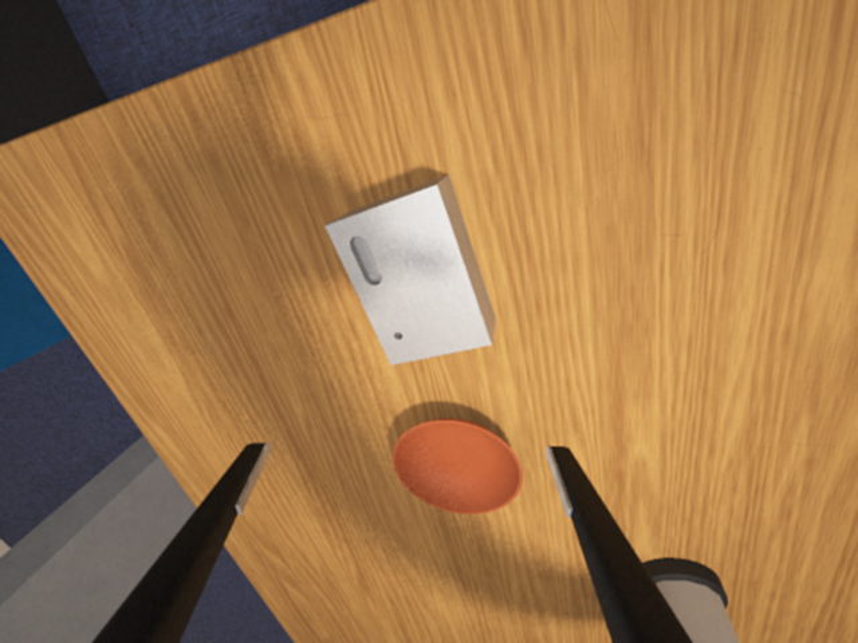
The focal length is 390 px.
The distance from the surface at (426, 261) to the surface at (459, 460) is 233mm.
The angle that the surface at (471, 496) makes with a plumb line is 46°.
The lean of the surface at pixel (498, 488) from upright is 45°.
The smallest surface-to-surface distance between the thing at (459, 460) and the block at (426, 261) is 74mm.
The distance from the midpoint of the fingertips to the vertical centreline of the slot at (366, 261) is 71mm.
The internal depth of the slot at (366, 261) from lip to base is 8mm.
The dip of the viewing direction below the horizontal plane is 59°.
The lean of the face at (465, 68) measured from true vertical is 90°.
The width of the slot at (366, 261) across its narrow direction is 13mm.
